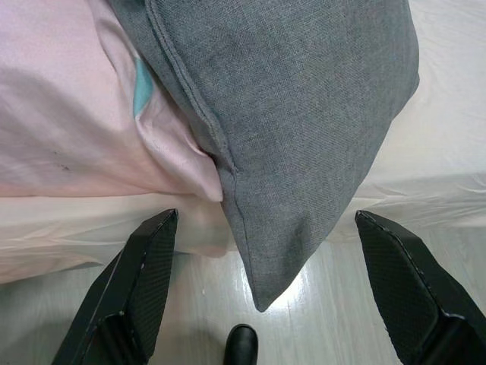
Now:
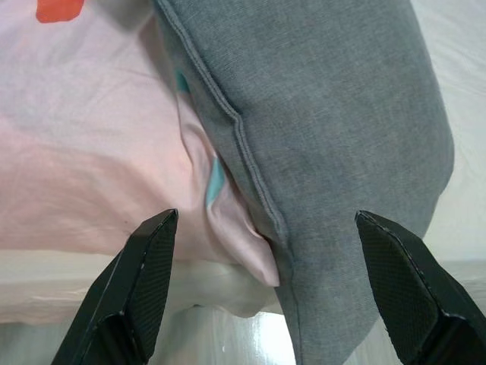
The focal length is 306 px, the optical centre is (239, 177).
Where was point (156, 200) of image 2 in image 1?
[82, 121]
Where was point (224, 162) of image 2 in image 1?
[148, 64]
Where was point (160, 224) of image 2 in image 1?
on the gripper
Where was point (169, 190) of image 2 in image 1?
[94, 107]
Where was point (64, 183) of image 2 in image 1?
out of view
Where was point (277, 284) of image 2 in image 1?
[220, 199]
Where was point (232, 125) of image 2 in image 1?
[142, 3]
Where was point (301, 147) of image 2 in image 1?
[225, 24]
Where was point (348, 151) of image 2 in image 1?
[285, 28]
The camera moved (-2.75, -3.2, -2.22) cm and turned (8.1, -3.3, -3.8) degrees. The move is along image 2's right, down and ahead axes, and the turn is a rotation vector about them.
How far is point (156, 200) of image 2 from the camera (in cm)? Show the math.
In image 1: (82, 121)
Lens distortion: small
Without the rotation = (82, 121) rotated by (-8.1, 3.3, 3.8) degrees = (109, 157)
Parallax in x = 109 - 156 = -47 px
Pixels from centre = 109 - 239 = -130 px
Depth = (focal length × move right - pixels from centre × move ahead) / parallax = (306 × (-2.75) - (-130) × (-2.22)) / (-47) = (-841.5 - 288.6) / (-47) = -1130.1 / (-47) = 24.0 cm
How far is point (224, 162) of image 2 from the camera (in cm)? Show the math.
In image 1: (148, 64)
Lens distortion: small
Without the rotation = (148, 64) rotated by (-8.1, 3.3, 3.8) degrees = (176, 107)
Parallax in y = 107 - 162 = -55 px
Pixels from centre = 107 - 177 = -70 px
Depth = (focal length × move down - pixels from centre × move ahead) / parallax = (306 × (-3.2) - (-70) × (-2.22)) / (-55) = (-979.2 - 155.4) / (-55) = -1134.6 / (-55) = 20.6 cm
